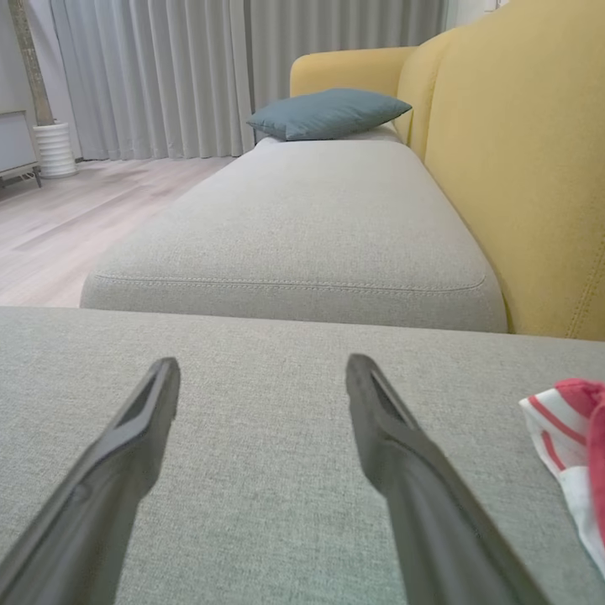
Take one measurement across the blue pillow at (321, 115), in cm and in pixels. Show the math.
Actual size ≈ 52.7 cm
Edge pixels: (257, 129), (399, 100)
Apparent size = sqrt((399 - 257)^2 + (129 - 100)^2) = 145 px
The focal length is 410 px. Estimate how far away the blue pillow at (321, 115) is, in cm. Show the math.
Distance = focal length * actual size / apparent size = 410 * 52.7 / 145 = 149.0 cm
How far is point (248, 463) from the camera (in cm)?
19.6
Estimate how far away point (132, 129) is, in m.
3.627
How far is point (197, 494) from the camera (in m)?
0.183
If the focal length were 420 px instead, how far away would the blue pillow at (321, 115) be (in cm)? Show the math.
Distance = focal length * actual size / apparent size = 420 * 52.7 / 145 = 152.6 cm
